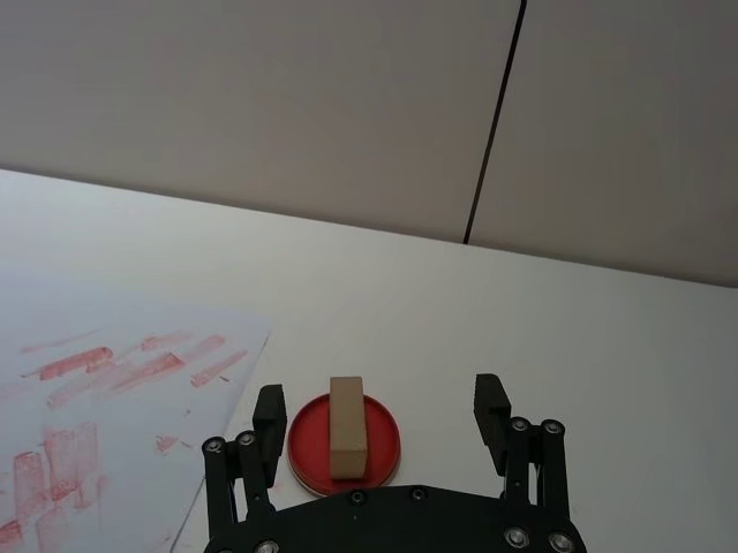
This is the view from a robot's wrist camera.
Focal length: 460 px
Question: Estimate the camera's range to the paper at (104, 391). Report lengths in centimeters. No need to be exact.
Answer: 28 cm

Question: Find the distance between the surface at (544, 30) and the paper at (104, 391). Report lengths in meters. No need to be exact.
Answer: 0.38 m

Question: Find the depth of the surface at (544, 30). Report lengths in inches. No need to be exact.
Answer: 12 in

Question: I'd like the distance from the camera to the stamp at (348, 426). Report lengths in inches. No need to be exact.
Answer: 9 in

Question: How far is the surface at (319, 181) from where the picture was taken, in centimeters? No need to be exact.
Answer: 43 cm

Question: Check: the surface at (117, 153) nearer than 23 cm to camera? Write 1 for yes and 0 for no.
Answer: 0

